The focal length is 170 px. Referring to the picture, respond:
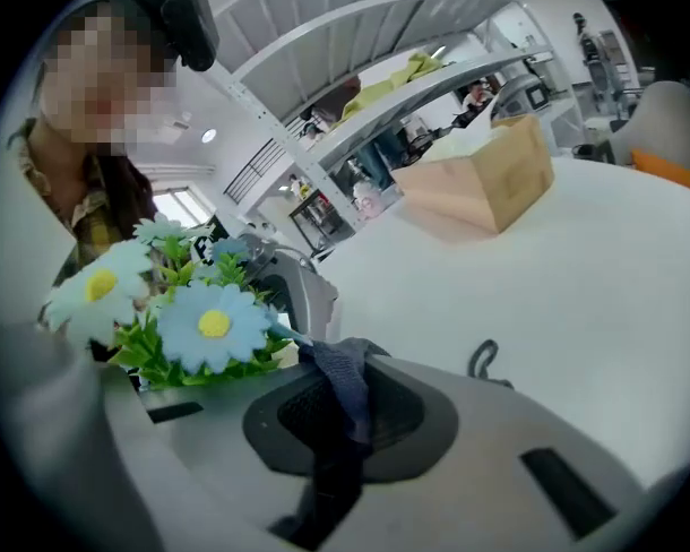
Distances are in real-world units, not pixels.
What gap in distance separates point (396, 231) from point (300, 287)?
0.700 feet

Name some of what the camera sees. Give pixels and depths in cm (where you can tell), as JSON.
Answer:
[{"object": "flowers", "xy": [203, 322]}, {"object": "dark blue-grey cloth", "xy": [341, 379]}, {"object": "wooden box", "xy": [480, 174], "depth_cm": 10.3}]

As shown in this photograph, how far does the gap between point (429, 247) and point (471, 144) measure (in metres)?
0.134

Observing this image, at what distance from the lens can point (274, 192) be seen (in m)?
6.911

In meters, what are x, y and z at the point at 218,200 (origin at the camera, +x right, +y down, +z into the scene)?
(-5.061, -2.960, 5.681)

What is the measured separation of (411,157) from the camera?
2.571 ft

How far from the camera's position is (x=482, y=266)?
124mm

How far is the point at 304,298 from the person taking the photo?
0.497 feet

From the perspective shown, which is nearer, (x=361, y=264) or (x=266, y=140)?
(x=361, y=264)

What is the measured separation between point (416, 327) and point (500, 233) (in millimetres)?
123

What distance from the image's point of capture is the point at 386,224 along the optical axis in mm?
350

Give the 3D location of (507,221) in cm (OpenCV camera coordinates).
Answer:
(15.3, -5.2, 11.9)

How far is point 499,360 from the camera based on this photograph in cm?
7.4

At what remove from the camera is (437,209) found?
0.229m

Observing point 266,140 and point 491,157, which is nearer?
point 491,157

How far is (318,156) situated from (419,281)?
519 mm

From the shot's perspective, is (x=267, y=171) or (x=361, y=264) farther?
(x=267, y=171)

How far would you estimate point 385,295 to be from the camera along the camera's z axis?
0.196m
